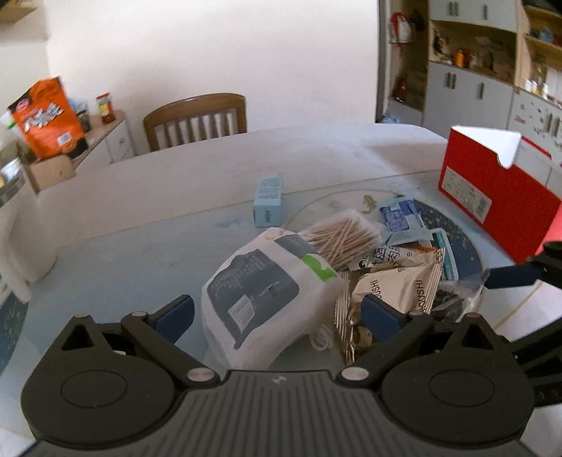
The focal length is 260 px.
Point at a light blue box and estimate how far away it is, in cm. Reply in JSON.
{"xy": [268, 201], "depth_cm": 30.8}
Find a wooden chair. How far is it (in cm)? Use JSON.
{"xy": [197, 120], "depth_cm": 105.7}
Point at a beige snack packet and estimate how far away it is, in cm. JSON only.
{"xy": [400, 285], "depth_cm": 17.8}
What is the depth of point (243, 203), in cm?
36.1
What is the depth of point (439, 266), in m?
0.172
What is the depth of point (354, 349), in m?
0.175
